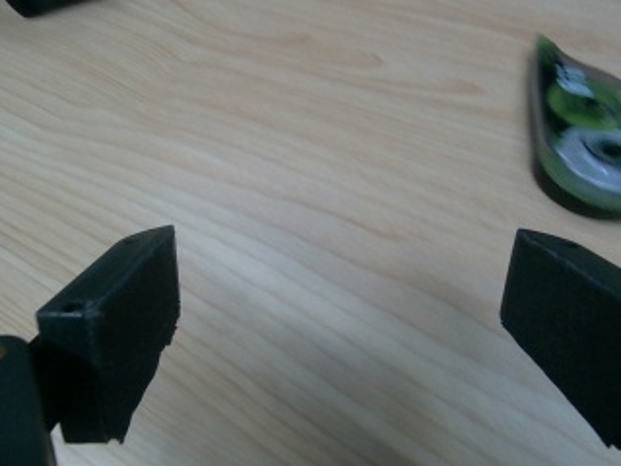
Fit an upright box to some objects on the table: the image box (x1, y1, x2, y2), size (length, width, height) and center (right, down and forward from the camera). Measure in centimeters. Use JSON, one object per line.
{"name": "black plastic object", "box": [31, 227, 180, 443], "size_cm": [4.9, 1.3, 6.3], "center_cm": [-4.2, 2.6, 10.3]}

